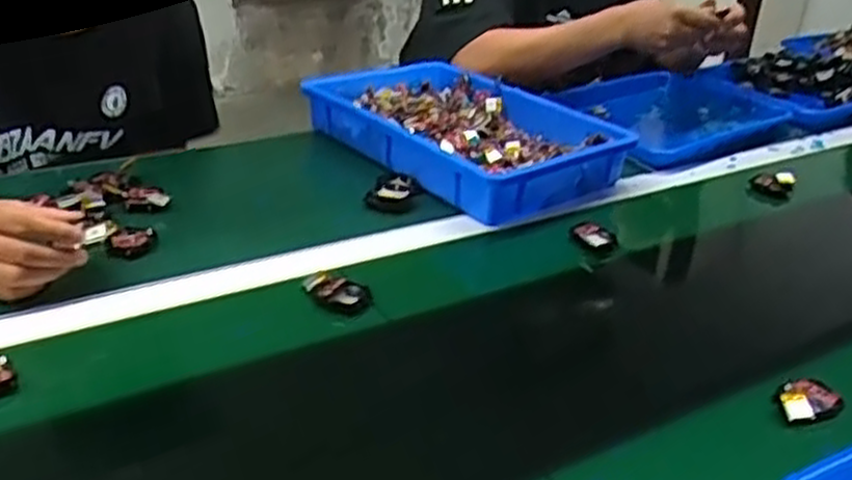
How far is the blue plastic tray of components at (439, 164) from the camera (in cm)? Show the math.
Edges: (302, 81), (595, 192)
Physical size ≈ 39.2 cm
Apparent size = √((595 - 302)² + (192 - 81)²) = 313 px
Focal length ≈ 830 px
Distance = focal length × physical size / apparent size = 830 × 39.2 / 313 = 103.9 cm
